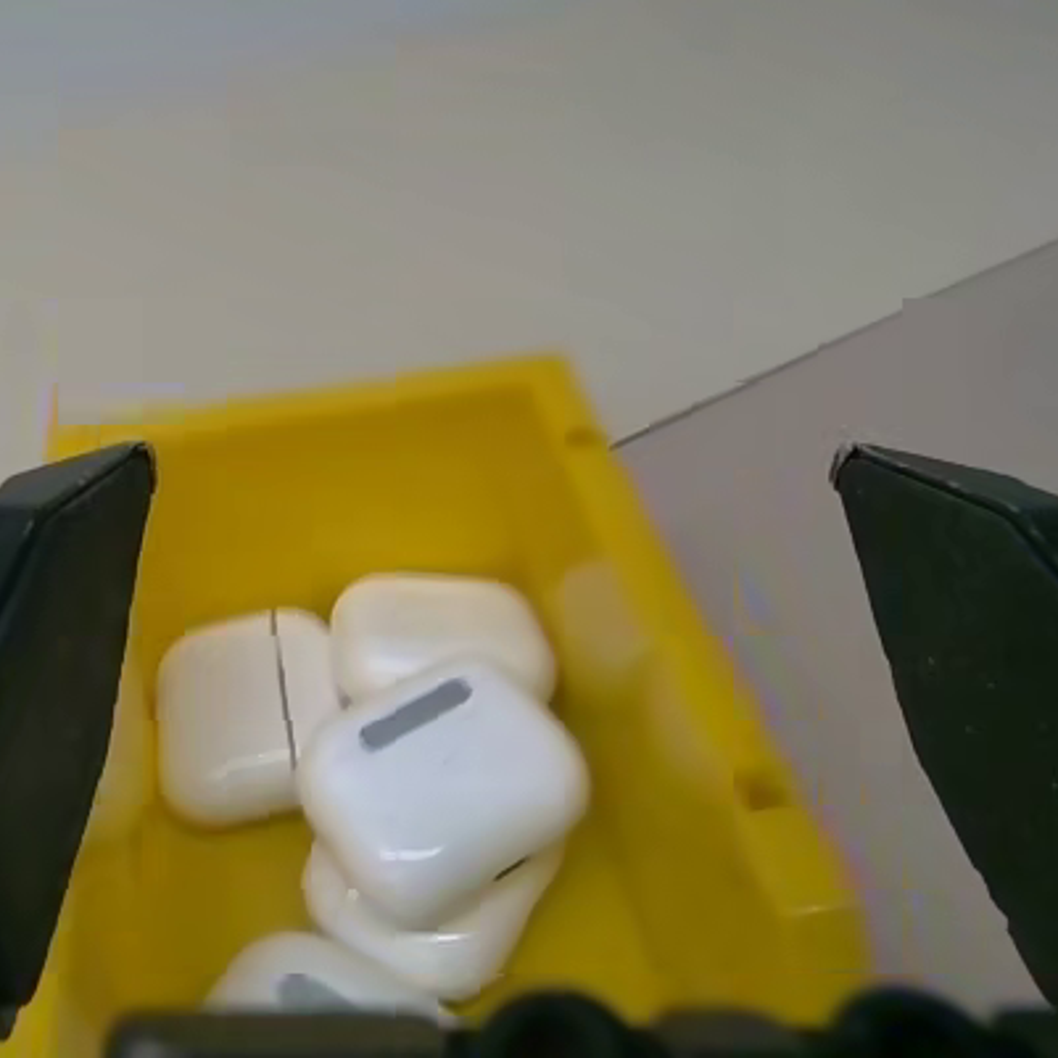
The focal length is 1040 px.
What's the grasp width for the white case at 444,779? 5.0 centimeters
